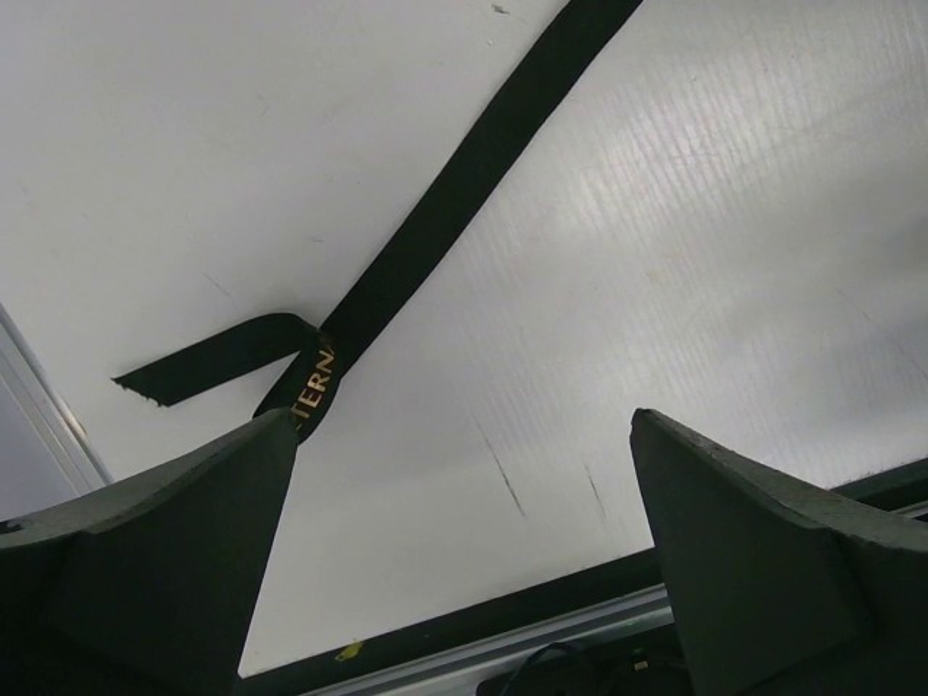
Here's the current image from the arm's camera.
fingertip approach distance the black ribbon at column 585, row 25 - 6.9 inches
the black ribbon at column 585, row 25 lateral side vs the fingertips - Right
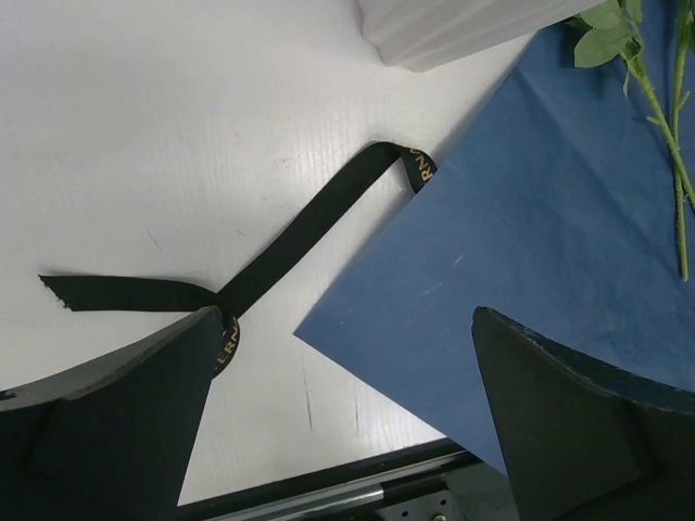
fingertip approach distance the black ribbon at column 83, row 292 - 3.3 inches
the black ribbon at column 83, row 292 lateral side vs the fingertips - Left
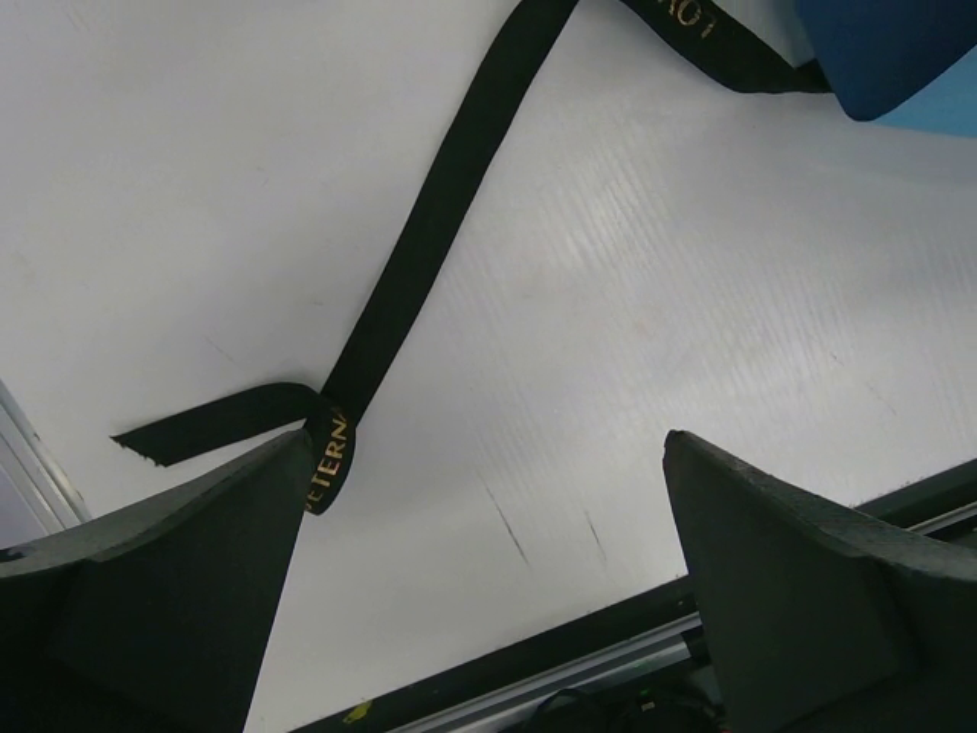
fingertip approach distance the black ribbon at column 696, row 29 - 7.5 inches
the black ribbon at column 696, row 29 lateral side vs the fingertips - Right
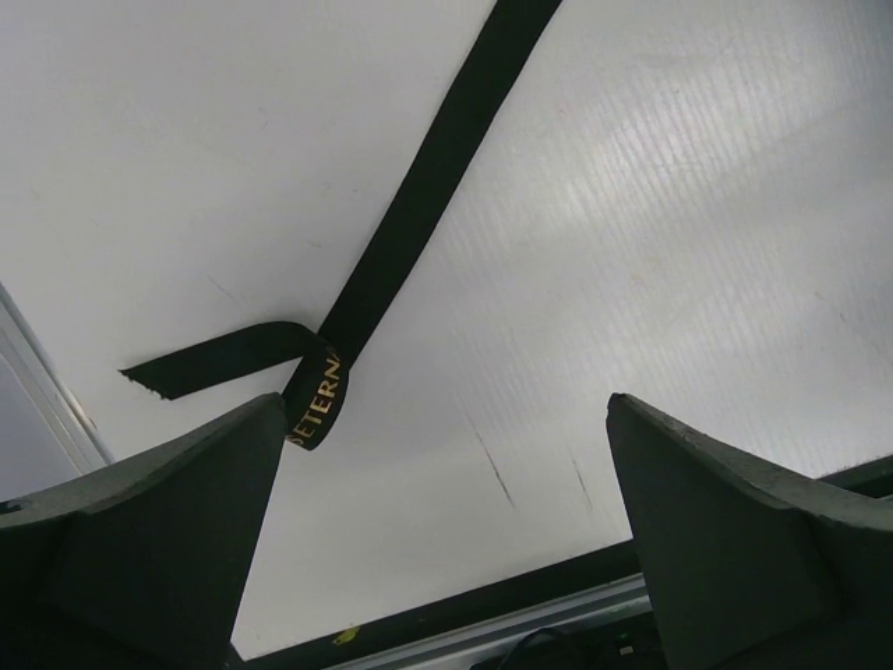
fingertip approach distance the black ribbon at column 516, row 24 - 7.0 inches
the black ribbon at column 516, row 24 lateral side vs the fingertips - Right
